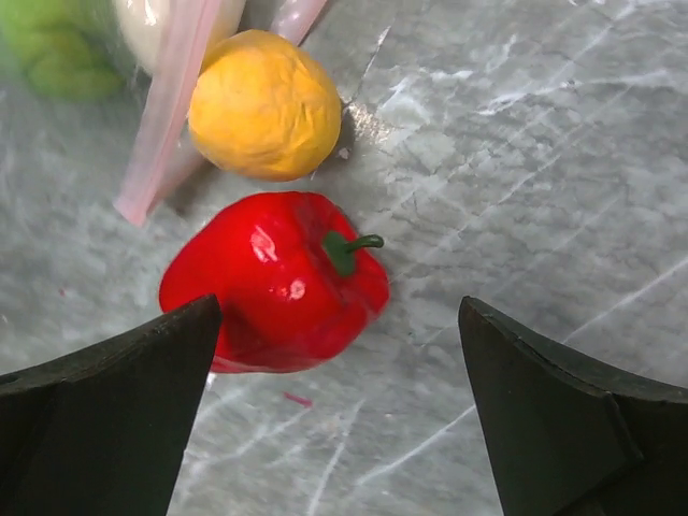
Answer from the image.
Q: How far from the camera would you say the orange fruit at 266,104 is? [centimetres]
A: 15.2 centimetres
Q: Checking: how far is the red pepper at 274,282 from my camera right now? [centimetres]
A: 14.5 centimetres
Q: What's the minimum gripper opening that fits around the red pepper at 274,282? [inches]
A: 2.8 inches
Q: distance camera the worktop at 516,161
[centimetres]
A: 19.6 centimetres
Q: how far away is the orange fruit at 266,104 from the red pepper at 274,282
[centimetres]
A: 6.4 centimetres
